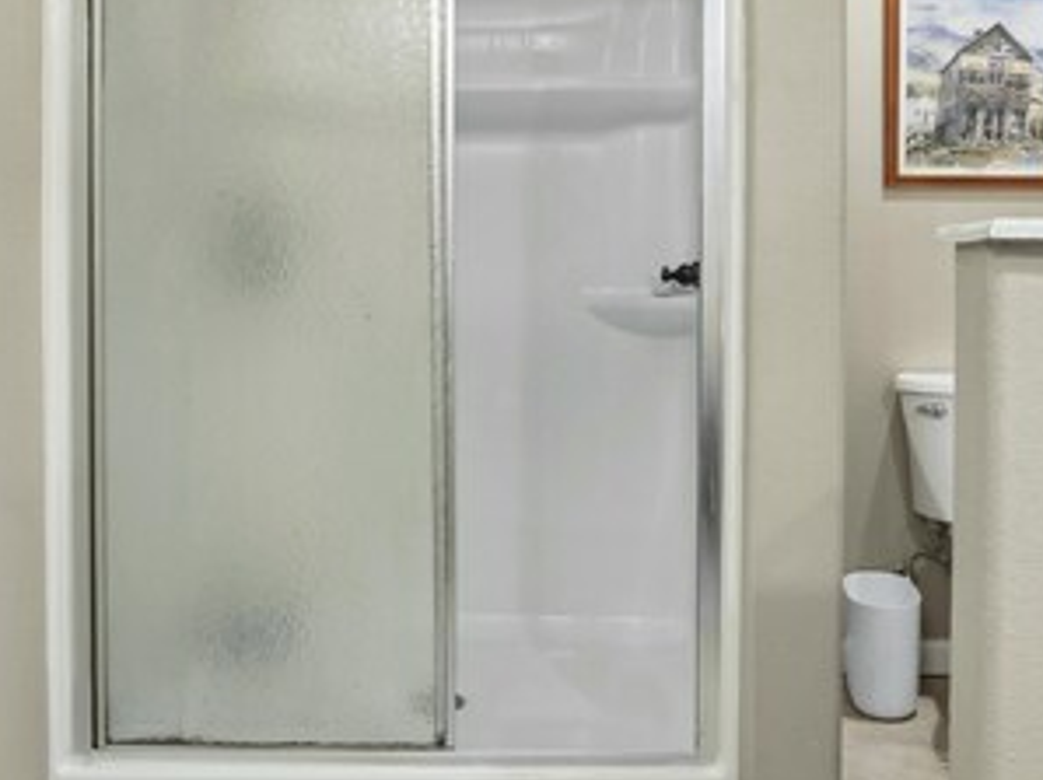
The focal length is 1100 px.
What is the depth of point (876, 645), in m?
2.47
